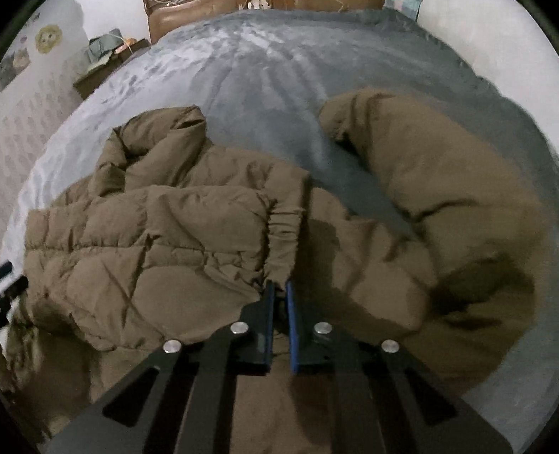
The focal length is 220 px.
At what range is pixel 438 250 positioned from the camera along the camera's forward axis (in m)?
0.11

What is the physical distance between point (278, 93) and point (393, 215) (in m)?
0.28

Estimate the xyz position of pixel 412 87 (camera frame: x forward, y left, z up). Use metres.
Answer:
(0.327, -0.278, 0.293)

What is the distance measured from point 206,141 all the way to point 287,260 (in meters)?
0.20

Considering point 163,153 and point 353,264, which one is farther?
point 163,153

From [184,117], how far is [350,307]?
0.952 feet

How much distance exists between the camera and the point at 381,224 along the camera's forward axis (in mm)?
180

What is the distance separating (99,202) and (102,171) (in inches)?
2.08

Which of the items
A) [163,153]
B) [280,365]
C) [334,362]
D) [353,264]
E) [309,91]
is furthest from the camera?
[309,91]

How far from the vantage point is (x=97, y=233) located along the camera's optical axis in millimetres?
155

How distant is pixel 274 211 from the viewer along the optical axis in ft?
0.48

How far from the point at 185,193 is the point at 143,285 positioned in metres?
0.08

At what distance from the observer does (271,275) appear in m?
0.13

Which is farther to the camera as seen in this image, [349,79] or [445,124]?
[349,79]

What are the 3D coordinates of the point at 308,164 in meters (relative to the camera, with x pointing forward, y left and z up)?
(0.241, -0.033, 0.071)

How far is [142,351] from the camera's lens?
0.12m

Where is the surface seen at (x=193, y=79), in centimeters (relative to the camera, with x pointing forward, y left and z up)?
(42.0, 21.2, 36.4)

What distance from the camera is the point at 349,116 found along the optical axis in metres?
0.16

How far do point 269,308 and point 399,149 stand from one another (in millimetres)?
136

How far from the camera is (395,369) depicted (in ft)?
0.17

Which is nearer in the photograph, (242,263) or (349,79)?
(242,263)

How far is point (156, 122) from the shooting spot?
25.1 centimetres

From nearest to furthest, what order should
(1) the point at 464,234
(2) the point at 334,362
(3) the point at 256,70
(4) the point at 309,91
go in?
(2) the point at 334,362
(1) the point at 464,234
(4) the point at 309,91
(3) the point at 256,70
